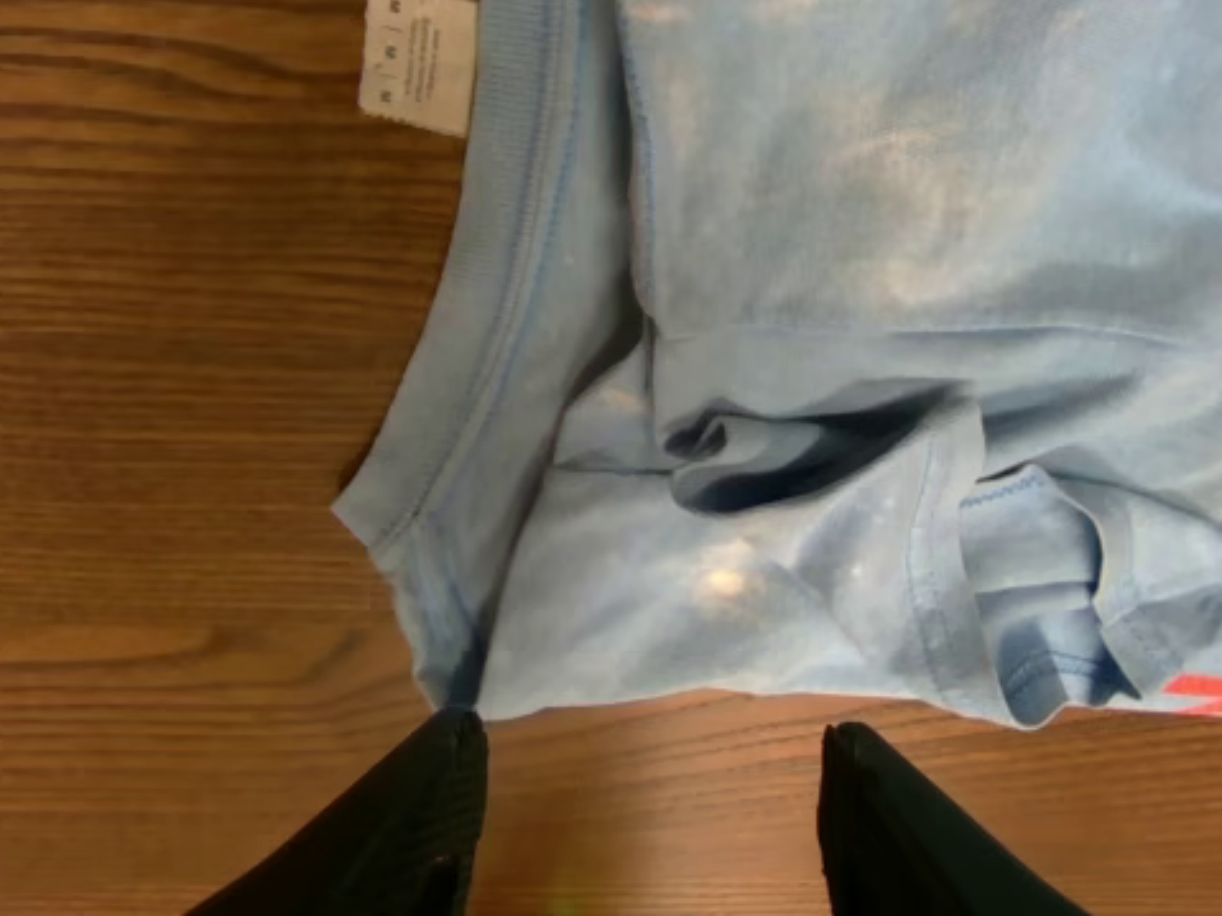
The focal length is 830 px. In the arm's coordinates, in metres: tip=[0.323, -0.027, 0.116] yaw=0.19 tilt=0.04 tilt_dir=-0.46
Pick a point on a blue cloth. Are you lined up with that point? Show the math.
Blue cloth: pixel (937, 394)
Where the gripper would land: (642, 367)
Error right in the image ≈ 0.075 m
Error up in the image ≈ -0.008 m
Image right, in the arm's axes = (cos(yaw), sin(yaw)) = (cos(0.19), sin(0.19)) = (0.982, 0.189)
Image up, in the arm's axes = (-sin(yaw), cos(yaw)) = (-0.189, 0.982)
Move = error right × image right + error up × image up = 0.075 × (0.982, 0.189) + (-0.008) × (-0.189, 0.982) = (0.075, 0.006) m
Goal = tip + move = (0.323, -0.027) + (0.075, 0.006) = (0.398, -0.021) m
Length of the move = √(0.075² + 0.006²) = 0.075 m
Lined up (within 0.02 m)? 0.075 ≥ 0.02, so no
